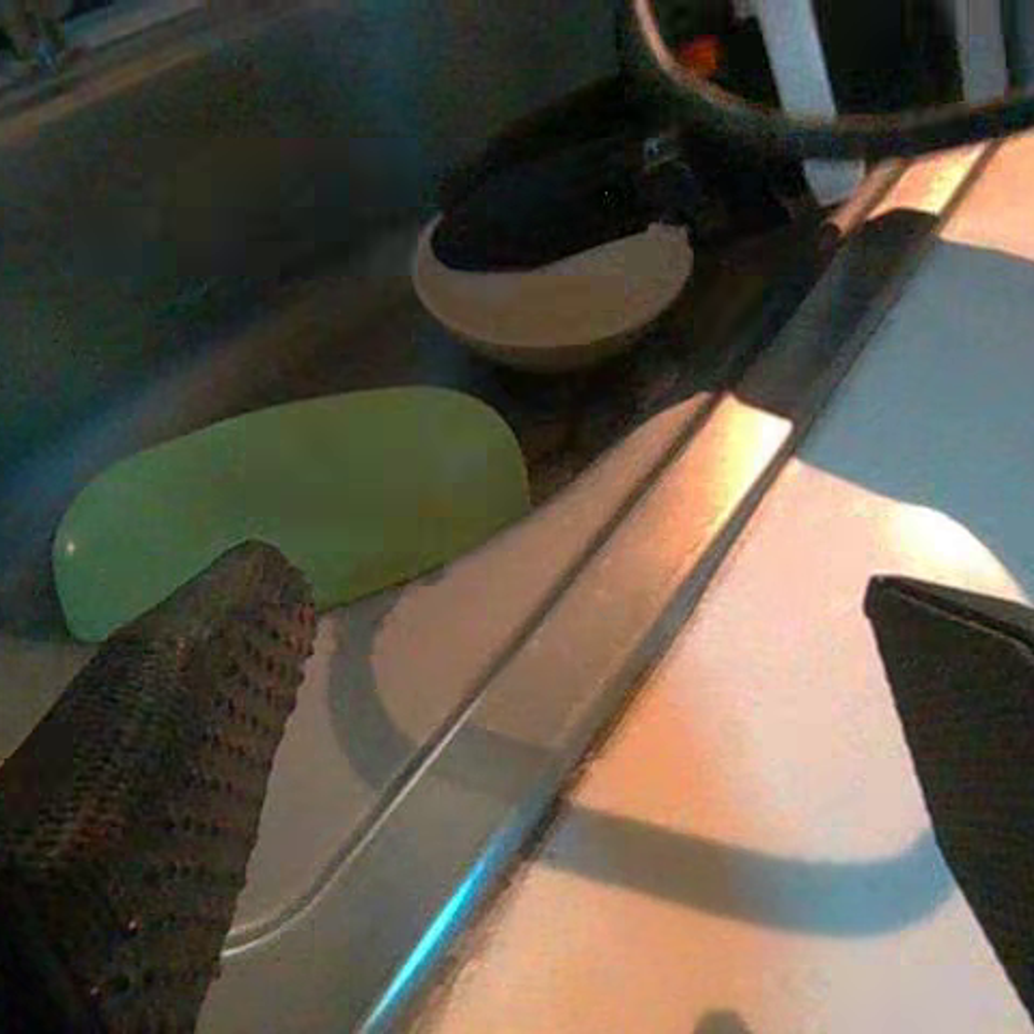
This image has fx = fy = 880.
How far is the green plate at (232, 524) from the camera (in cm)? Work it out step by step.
Actual size ≈ 23.1 cm
Opposite edges: (54, 569), (520, 452)
Size in the image = sqrt((520 - 54)^2 + (569 - 452)^2) = 480 px
Depth = focal length * actual size / size in the image = 880 * 23.1 / 480 = 42.4 cm
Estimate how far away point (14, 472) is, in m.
0.431
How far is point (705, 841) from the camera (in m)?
0.139
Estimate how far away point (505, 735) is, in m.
0.150
